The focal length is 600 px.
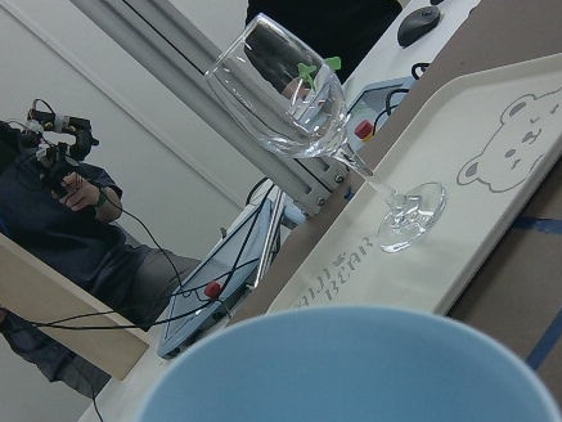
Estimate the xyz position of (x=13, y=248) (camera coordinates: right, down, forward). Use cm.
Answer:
(-51.3, 7.3, 116.2)

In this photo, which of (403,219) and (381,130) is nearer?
(403,219)

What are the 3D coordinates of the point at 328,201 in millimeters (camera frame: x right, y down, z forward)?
(51, -10, 645)

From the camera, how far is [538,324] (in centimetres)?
30.5

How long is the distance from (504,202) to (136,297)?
1220mm

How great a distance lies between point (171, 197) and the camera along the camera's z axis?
252.9 centimetres

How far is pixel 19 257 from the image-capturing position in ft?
3.78

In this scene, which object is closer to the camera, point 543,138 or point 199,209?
point 543,138

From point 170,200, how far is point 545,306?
7.546 feet

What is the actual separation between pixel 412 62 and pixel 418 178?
662 mm

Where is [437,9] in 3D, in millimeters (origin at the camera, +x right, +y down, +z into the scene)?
(305, -391, 1171)

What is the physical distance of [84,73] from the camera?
93.53 inches

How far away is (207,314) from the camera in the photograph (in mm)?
981

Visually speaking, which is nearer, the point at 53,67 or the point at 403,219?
the point at 403,219

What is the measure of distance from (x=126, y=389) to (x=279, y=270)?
65.3 cm

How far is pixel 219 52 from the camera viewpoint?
0.61 m

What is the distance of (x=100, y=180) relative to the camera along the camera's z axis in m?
1.55

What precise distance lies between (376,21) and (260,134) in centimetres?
137.3

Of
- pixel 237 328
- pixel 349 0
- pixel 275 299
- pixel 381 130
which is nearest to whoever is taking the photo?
pixel 237 328

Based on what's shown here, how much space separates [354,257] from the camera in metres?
0.52

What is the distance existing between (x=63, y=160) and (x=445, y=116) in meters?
0.92

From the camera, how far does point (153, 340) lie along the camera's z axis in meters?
1.22

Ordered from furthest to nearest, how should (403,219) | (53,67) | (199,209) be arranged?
(199,209) > (53,67) > (403,219)
